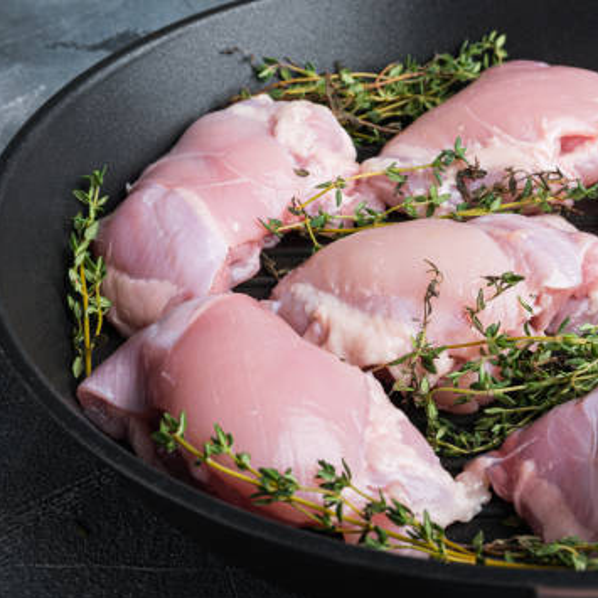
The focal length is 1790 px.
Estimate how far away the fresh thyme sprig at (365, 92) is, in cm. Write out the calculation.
Endpoints: (257, 81), (508, 52)
Physical size: about 9.3 cm
Size in pixels = sqrt((508 - 257)^2 + (81 - 52)^2) = 253 px
Distance from the camera = focal length * physical size / size in pixels = 1790 * 9.3 / 253 = 65.8 cm
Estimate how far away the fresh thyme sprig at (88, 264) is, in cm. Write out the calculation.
Endpoints: (86, 178), (88, 374)
Physical size: about 6.3 cm
Size in pixels = sqrt((88 - 86)^2 + (374 - 178)^2) = 196 px
Distance from the camera = focal length * physical size / size in pixels = 1790 * 6.3 / 196 = 57.5 cm
